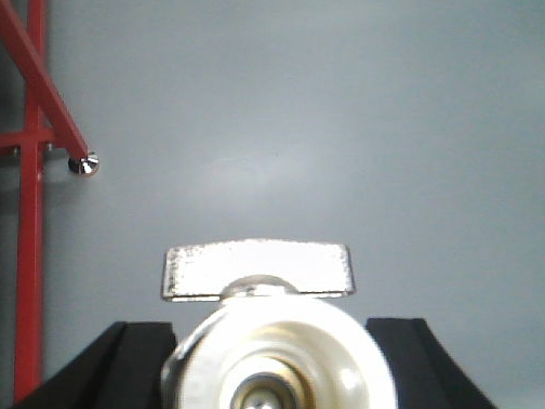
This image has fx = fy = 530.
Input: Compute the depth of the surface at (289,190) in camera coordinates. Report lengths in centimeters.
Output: 137.1
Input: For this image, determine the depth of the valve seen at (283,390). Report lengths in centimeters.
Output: 19.2
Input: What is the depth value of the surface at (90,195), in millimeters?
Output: 1354
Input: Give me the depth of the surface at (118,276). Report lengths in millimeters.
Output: 1235
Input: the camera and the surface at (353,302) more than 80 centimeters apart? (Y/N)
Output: Y
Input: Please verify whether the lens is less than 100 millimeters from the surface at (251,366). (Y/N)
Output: N
